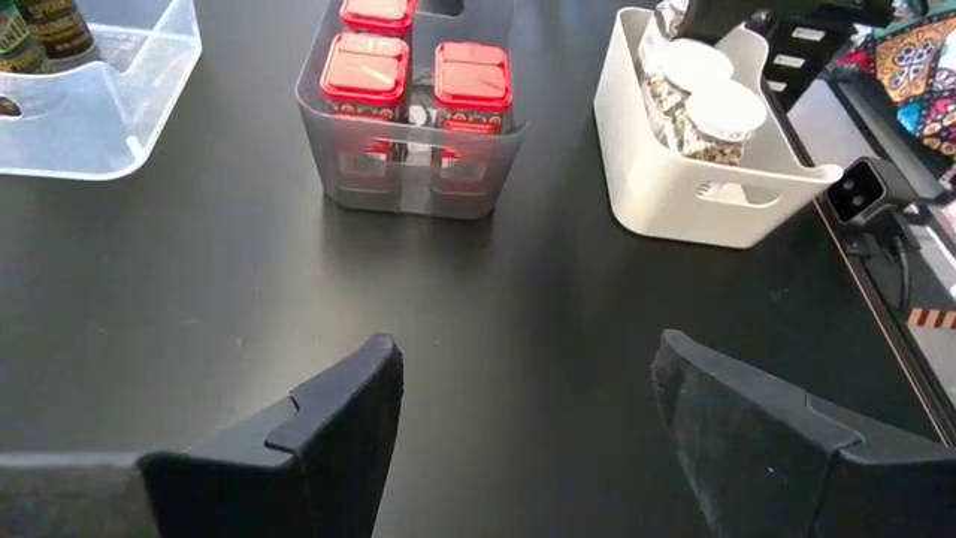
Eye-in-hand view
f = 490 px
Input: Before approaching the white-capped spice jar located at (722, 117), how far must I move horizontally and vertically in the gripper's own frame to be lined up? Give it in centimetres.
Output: right: 13.4 centimetres, then up: 4.5 centimetres
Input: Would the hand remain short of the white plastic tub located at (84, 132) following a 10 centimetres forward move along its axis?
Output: yes
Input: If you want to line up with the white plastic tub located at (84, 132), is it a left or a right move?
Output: left
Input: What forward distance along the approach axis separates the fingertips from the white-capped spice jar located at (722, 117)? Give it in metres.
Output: roughly 0.209 metres
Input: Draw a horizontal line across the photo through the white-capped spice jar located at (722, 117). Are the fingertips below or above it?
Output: below
